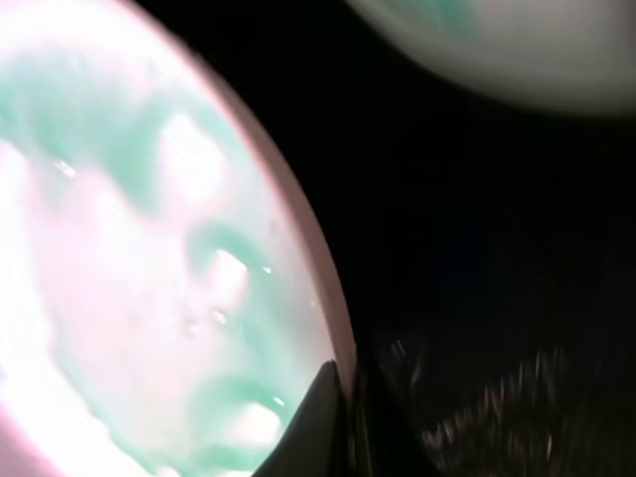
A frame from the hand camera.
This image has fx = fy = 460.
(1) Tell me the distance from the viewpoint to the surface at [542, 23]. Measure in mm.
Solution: I'd say 116mm.
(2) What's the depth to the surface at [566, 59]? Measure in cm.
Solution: Approximately 11.8cm.
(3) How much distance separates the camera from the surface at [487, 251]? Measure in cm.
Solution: Its depth is about 13.2cm.
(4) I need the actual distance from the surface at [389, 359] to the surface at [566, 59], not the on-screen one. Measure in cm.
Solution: Close to 10.1cm.
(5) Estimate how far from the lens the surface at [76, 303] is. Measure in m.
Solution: I'd estimate 0.151m.
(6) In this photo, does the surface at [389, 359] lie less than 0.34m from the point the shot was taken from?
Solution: yes
